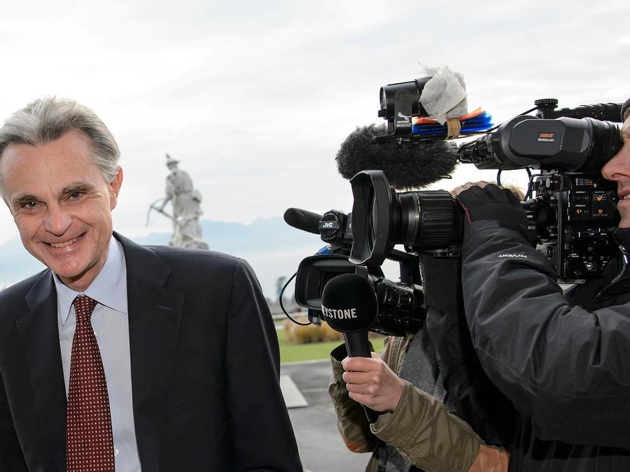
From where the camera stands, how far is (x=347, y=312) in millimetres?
1141

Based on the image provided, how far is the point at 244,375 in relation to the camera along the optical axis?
1.27m

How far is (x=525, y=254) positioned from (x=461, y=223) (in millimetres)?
156

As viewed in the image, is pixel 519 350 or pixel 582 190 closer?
pixel 519 350

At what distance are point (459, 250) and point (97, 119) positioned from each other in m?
0.80

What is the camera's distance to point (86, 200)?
4.03 feet

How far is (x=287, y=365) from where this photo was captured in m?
7.74

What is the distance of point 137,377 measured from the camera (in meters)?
1.23

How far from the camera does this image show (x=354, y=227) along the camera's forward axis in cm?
113

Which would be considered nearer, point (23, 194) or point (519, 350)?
point (519, 350)

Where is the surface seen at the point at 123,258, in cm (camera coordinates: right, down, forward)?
(-44, 5, 138)

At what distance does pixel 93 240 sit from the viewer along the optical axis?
124 centimetres

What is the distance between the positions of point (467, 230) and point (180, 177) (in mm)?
11738

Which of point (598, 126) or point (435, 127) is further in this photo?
point (435, 127)

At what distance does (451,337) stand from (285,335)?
9.23 meters

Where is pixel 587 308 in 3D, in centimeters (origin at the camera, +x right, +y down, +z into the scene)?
(49, 13, 109)

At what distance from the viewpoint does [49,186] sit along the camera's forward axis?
1190mm

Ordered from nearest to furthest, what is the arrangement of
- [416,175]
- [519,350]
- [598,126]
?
[519,350], [598,126], [416,175]

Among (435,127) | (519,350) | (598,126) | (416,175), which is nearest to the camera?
(519,350)

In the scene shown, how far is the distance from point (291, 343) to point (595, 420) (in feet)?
29.7

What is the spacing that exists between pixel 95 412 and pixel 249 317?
1.21ft

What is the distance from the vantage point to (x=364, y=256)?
112 cm

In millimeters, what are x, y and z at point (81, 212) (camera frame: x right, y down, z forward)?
(-475, -48, 1214)
